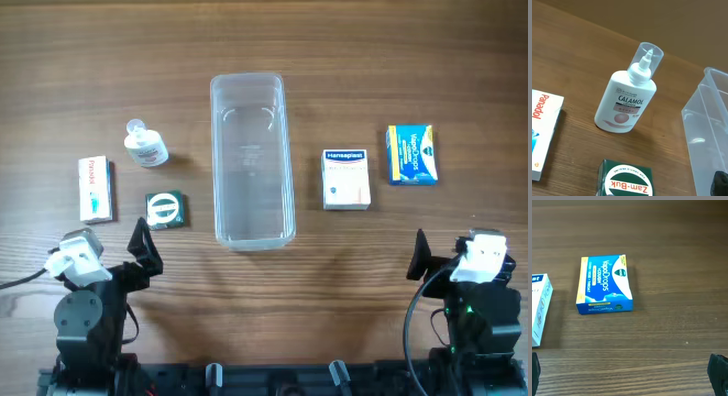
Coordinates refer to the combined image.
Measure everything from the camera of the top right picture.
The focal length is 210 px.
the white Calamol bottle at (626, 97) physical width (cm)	6.1
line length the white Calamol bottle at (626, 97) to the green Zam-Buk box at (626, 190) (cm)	11.0
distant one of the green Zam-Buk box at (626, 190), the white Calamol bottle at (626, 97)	white Calamol bottle
